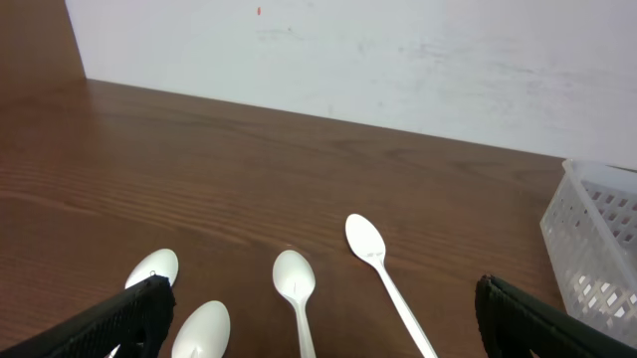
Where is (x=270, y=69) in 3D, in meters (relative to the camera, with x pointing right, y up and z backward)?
(-0.091, 0.198, -0.578)

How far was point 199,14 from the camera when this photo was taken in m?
0.547

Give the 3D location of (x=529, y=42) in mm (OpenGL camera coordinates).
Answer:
(325, 215, -499)

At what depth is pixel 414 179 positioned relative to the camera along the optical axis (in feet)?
1.531

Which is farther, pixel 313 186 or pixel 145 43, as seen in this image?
pixel 145 43

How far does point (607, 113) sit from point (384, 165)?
0.406 metres

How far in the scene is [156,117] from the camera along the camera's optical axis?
0.531 meters

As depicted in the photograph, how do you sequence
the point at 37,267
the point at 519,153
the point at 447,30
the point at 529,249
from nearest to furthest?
the point at 37,267, the point at 529,249, the point at 447,30, the point at 519,153

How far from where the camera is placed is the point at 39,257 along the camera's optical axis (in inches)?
11.00

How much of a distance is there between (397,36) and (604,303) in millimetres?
436

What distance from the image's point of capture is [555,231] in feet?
1.183

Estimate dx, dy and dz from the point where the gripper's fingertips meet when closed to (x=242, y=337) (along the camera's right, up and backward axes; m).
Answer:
(-0.058, -0.086, -0.148)

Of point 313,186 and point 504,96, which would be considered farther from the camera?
point 504,96

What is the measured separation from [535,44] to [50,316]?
0.675 meters

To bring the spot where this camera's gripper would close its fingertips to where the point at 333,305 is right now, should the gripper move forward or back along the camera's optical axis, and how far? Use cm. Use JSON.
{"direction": "forward", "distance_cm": 18.1}

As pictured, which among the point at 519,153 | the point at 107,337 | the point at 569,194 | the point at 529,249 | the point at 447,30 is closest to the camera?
the point at 107,337

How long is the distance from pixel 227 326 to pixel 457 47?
51.3cm

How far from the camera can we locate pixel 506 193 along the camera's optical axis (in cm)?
46.6

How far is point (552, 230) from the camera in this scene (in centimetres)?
36.7

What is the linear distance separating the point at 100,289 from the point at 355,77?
1.545 ft

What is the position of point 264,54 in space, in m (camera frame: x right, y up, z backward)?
(-0.099, 0.221, -0.566)

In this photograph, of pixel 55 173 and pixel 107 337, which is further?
pixel 55 173

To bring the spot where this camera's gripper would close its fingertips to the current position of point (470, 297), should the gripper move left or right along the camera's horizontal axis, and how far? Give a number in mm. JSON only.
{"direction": "right", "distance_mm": 141}

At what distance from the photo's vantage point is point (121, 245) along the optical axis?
0.301 metres

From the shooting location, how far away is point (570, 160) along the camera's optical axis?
0.364 metres

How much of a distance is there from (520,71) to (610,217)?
10.59 inches

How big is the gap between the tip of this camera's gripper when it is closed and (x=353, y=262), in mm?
232
